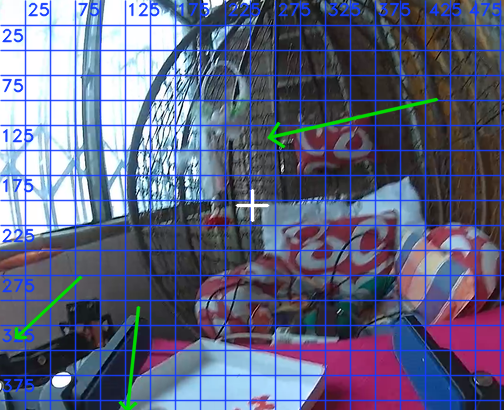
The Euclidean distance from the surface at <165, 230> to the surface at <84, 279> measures 259 mm.
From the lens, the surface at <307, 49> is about 1028 mm away.
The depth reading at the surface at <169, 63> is 687 mm.
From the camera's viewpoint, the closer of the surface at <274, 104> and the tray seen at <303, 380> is the tray seen at <303, 380>.
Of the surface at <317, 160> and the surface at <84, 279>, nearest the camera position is the surface at <84, 279>.
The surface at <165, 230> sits 756 mm from the camera.
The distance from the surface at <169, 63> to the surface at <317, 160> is 604 mm.
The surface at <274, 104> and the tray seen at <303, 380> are 926 mm apart.
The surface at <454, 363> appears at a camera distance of 62 mm.
